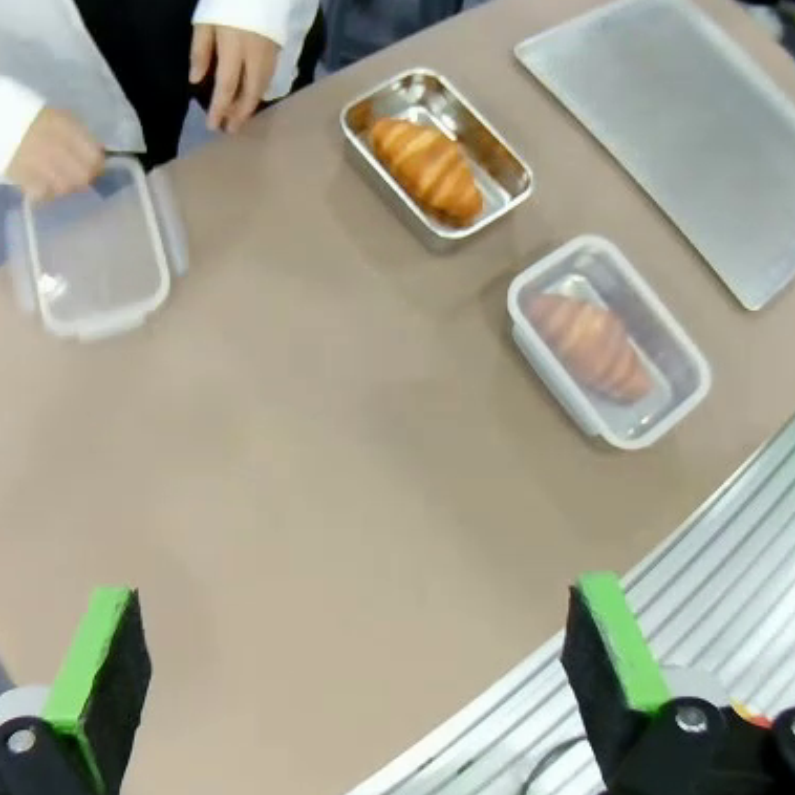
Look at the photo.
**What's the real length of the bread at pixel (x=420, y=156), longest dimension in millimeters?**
136 millimeters.

